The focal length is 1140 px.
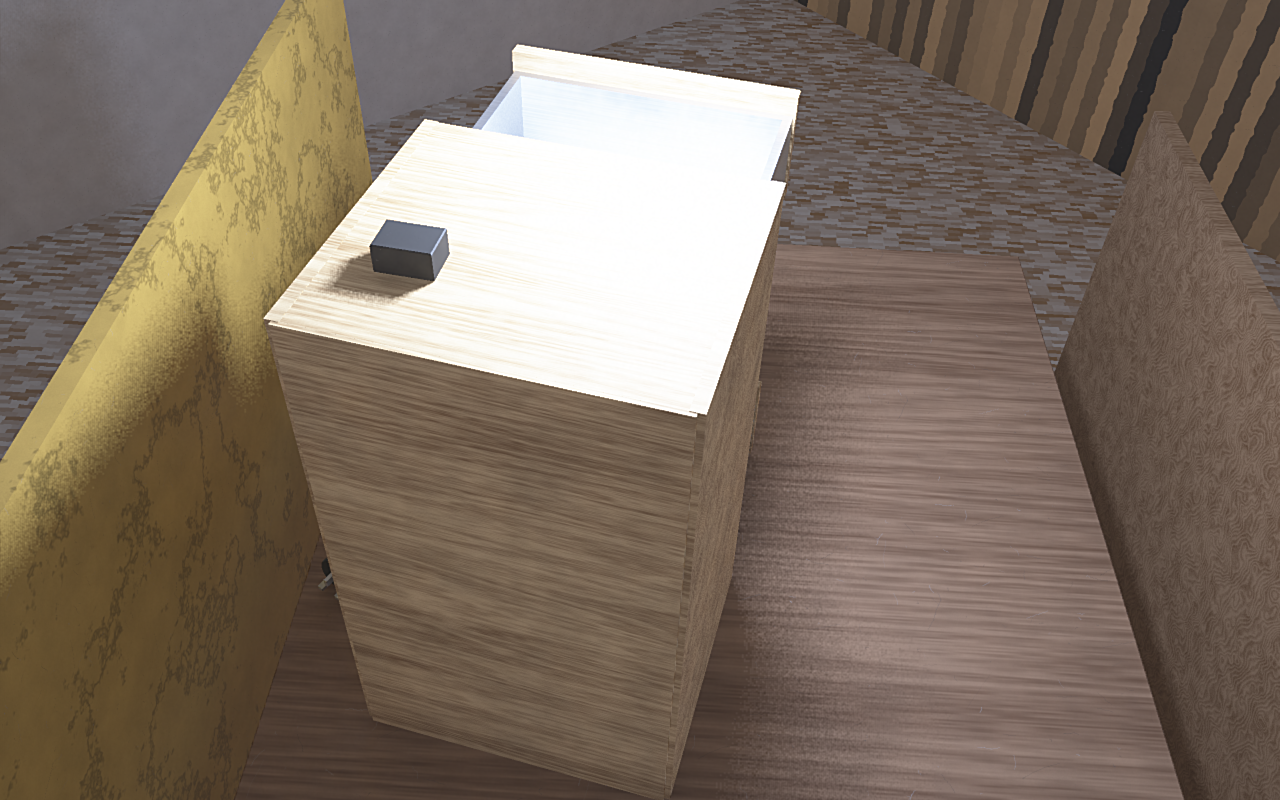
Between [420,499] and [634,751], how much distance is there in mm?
315

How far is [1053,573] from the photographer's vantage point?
1199 millimetres

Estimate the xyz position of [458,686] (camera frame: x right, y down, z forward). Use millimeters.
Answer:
(-154, 244, 968)

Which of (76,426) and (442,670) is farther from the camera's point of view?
(442,670)

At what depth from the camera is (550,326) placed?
72.4cm

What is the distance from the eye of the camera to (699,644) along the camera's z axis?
968 mm

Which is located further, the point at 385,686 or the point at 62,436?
the point at 385,686

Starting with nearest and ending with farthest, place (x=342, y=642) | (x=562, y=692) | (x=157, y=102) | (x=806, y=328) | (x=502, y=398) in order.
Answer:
1. (x=502, y=398)
2. (x=562, y=692)
3. (x=342, y=642)
4. (x=806, y=328)
5. (x=157, y=102)

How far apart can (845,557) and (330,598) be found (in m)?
0.535

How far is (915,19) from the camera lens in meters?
3.777

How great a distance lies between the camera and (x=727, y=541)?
1.029 meters

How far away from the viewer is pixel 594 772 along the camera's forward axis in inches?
39.57

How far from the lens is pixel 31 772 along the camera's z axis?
30.70 inches

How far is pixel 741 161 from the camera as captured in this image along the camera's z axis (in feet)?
3.323

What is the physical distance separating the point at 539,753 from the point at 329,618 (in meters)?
0.271

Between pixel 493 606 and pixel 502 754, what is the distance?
231 mm

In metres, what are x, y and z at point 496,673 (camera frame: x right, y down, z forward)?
(-0.118, 0.225, 0.935)
